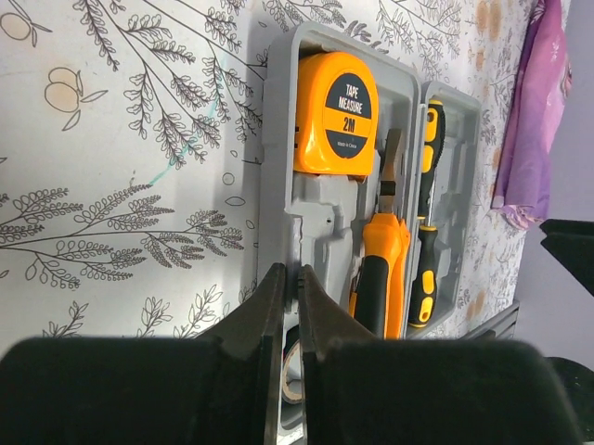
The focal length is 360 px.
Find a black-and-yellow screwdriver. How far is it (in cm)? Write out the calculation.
Location: (423, 292)
Edge pixels: (420, 326), (441, 102)
Apparent size = sqrt((441 - 420)^2 + (326 - 102)^2) = 225 px
True size: about 17.6 cm
Distance = focal length * true size / apparent size = 360 * 17.6 / 225 = 28.2 cm
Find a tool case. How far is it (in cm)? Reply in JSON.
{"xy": [314, 217], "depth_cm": 18.8}
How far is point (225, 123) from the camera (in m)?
0.157
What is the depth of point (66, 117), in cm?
11.4
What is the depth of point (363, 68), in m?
0.176
